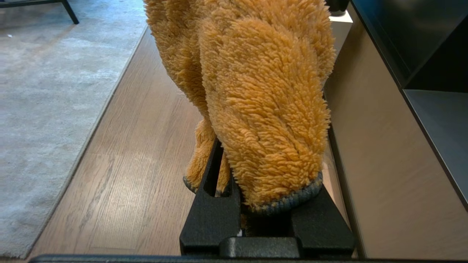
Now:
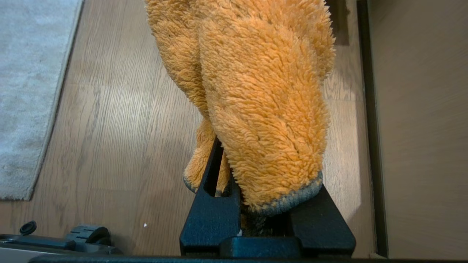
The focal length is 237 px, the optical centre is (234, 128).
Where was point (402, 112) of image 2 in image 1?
[362, 171]
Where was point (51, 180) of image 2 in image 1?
[52, 237]
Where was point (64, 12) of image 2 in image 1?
[96, 102]
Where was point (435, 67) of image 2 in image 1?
[373, 134]
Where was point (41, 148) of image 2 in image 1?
[51, 207]
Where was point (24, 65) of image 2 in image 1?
[55, 138]
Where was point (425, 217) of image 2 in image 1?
[396, 255]
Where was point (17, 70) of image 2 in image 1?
[48, 142]
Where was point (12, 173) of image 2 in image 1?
[18, 229]
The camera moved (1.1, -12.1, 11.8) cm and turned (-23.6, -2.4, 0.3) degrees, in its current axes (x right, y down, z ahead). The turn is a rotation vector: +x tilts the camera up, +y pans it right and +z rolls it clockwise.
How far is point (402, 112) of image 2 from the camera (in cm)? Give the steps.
Same point in image 1: (362, 171)
Lens distortion: small
Without the rotation = (362, 171) rotated by (23.6, 2.4, -0.3) degrees = (377, 71)
Parallax in y = 71 − 112 = -41 px
Pixels from centre = 71 − 128 = -57 px
Depth = (focal length × move down − pixels from centre × move ahead) ÷ parallax = (237 × (-12.1) − (-57) × 11.8) ÷ (-41) = (-2867.7 − (-672.6)) ÷ (-41) = -2195.1 ÷ (-41) = 53.5 cm
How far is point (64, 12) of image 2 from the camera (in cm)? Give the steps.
Same point in image 1: (96, 102)
Lens distortion: small
Without the rotation = (96, 102) rotated by (23.6, 2.4, -0.3) degrees = (90, -5)
Parallax in x = 90 − 64 = 26 px
Pixels from centre = 90 − 234 = -144 px
Depth = (focal length × move right − pixels from centre × move ahead) ÷ parallax = (237 × 1.1 − (-144) × 11.8) ÷ 26 = (260.7 − (-1699.2)) ÷ 26 = 1959.9 ÷ 26 = 75.4 cm
